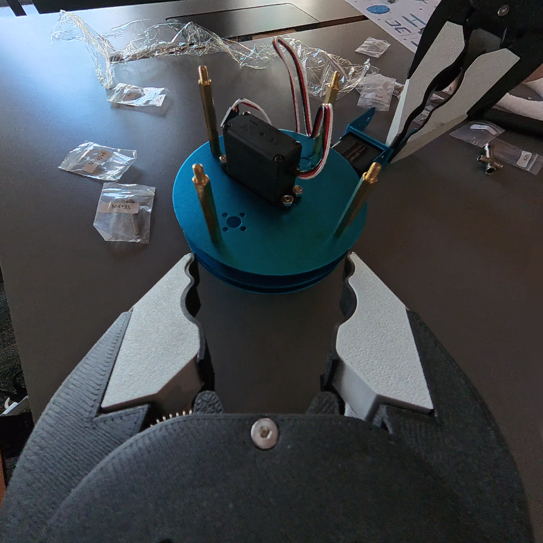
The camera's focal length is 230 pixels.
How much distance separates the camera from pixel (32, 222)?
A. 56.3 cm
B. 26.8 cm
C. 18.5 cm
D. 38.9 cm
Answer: C.
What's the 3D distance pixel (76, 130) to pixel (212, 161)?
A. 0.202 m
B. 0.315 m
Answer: A.
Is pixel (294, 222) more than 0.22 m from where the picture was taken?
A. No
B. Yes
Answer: A.
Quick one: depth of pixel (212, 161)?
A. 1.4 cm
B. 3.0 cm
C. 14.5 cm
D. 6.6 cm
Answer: C.
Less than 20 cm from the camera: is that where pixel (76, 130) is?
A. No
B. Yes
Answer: A.
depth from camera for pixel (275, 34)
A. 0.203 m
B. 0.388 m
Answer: B.
